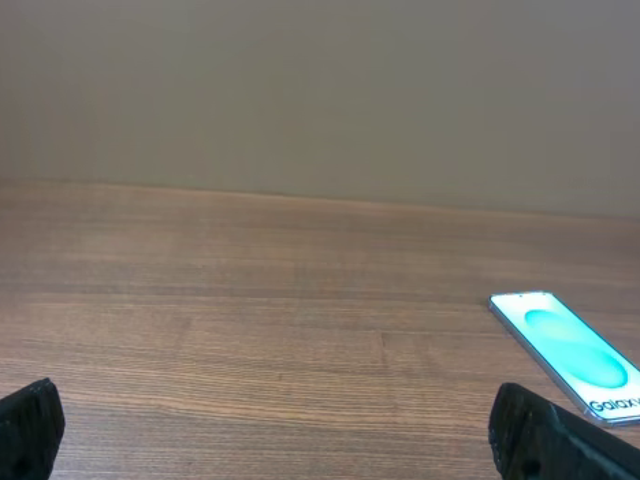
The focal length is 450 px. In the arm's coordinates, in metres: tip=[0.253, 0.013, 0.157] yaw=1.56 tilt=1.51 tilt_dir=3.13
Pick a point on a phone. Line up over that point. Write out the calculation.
Phone: pixel (609, 389)
Spot straight below the gripper: below the picture
Error right in the picture ≈ 0.253 m
Error up in the picture ≈ 0.166 m
Picture right, in the arm's axes = (cos(yaw), sin(yaw)) = (cos(1.56), sin(1.56)) = (0.011, 1.000)
Picture up, in the arm's axes = (-sin(yaw), cos(yaw)) = (-1.000, 0.011)
Move = error right × picture right + error up × picture up = 0.253 × (0.011, 1.000) + 0.166 × (-1.000, 0.011) = (-0.163, 0.255) m
Goal = tip + move = (0.253, 0.013) + (-0.163, 0.255) = (0.090, 0.268) m
Distance to move = √((-0.163)² + 0.255²) = 0.303 m
Already lined up (within 0.02 m)? 0.303 ≥ 0.02, so no
